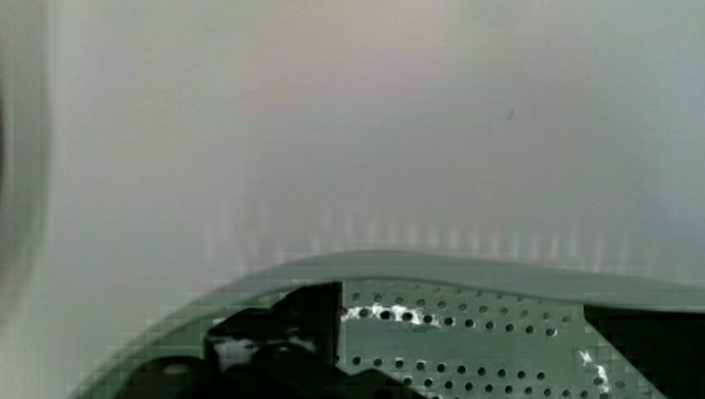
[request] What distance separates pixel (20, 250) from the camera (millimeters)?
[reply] 190 millimeters.
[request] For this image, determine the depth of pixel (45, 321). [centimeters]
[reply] 18.9 centimeters.
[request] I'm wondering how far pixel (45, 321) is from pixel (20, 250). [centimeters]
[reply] 2.8 centimeters.
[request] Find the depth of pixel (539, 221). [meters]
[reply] 0.173 meters.
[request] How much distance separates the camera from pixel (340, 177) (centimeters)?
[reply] 17.9 centimeters.
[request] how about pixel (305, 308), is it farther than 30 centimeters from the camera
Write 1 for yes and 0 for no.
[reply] 0
